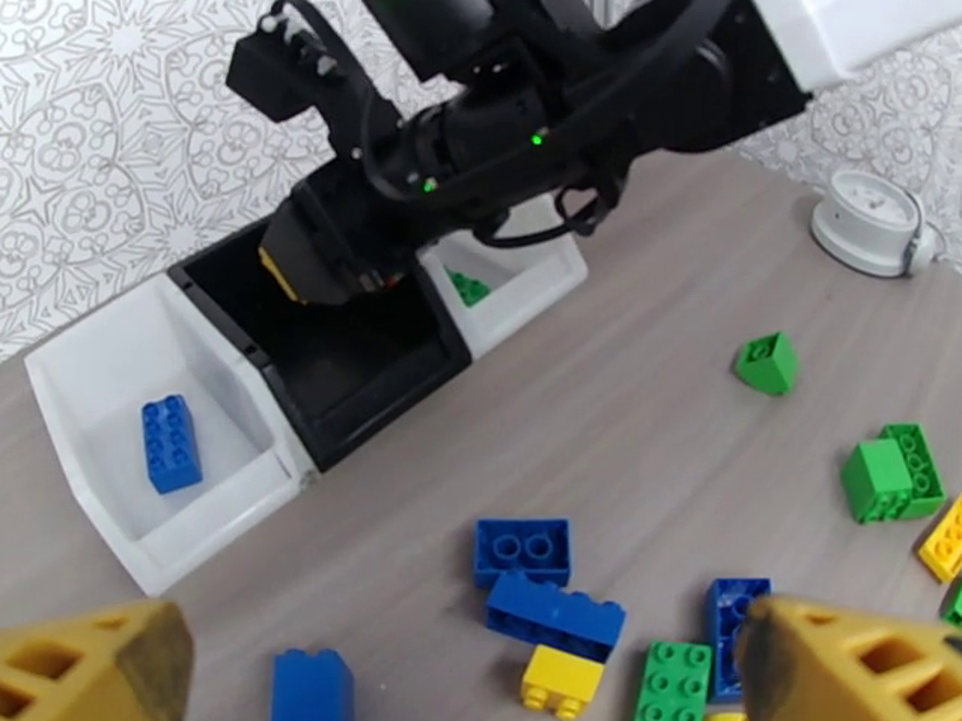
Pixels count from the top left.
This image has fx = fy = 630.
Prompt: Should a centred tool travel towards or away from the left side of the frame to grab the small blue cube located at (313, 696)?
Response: towards

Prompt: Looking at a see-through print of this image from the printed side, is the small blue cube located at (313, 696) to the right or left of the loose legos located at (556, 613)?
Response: left

